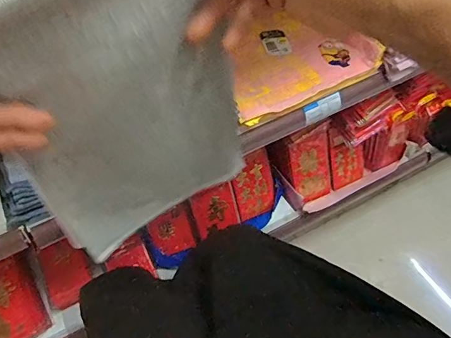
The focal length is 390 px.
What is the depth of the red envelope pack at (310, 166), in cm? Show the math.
Edge pixels: (312, 128), (314, 200)
Real size ≈ 15.9 cm
Size in the image = √((314 − 312)² + (200 − 128)²) = 72 px
Distance from the camera = focal length × real size / size in the image = 390 × 15.9 / 72 = 86.1 cm
